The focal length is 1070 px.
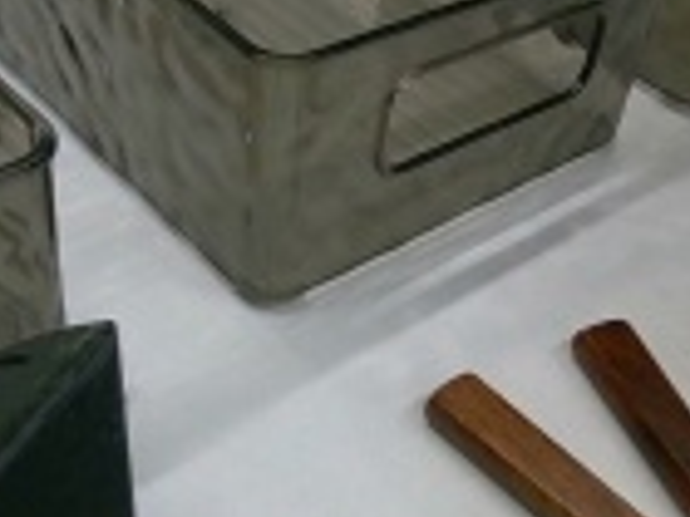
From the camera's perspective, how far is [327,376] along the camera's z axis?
269 millimetres

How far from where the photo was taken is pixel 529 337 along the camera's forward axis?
28.4 centimetres

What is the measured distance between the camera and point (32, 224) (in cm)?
21.0

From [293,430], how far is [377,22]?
7.58 inches

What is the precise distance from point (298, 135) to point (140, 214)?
7.7 centimetres

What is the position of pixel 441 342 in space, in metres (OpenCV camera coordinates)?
(0.026, 0.022, 0.281)

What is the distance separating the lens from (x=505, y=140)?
1.013 ft

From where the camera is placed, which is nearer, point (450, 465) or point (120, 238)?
point (450, 465)

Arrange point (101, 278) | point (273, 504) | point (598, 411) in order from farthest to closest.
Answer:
point (101, 278)
point (598, 411)
point (273, 504)

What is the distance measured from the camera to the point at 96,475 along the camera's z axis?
90 mm

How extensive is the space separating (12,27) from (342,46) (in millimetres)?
140

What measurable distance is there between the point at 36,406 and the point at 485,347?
0.209m

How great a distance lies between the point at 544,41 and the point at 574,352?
9.2 centimetres

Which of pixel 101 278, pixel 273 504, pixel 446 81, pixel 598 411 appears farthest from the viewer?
pixel 446 81

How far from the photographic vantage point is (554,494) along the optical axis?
9.18 inches

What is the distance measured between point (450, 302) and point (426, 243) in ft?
0.078

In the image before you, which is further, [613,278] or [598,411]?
[613,278]

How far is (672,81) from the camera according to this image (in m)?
0.375

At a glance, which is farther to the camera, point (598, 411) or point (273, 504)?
point (598, 411)

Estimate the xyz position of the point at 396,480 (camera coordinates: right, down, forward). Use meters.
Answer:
(0.012, 0.052, 0.247)

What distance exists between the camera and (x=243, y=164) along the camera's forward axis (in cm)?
25.8

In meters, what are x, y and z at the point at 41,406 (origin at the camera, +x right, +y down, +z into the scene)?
(-0.022, 0.011, 0.081)

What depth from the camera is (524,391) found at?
27.0 centimetres
